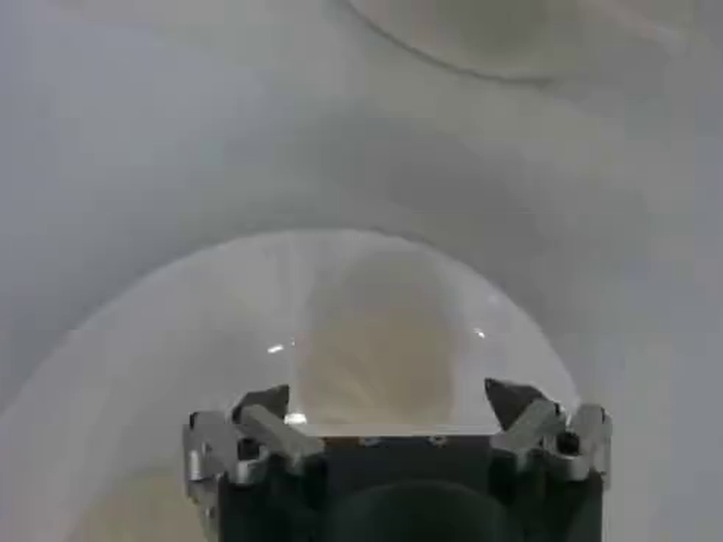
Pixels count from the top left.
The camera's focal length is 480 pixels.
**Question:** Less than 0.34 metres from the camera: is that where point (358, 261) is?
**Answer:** Yes

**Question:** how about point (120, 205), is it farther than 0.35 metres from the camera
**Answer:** No

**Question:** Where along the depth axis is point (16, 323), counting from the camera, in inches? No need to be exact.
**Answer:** About 9 inches

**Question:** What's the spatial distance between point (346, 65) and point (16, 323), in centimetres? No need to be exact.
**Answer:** About 21 centimetres

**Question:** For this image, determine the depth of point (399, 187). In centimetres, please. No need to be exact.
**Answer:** About 27 centimetres

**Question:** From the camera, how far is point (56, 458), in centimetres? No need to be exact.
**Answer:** About 21 centimetres

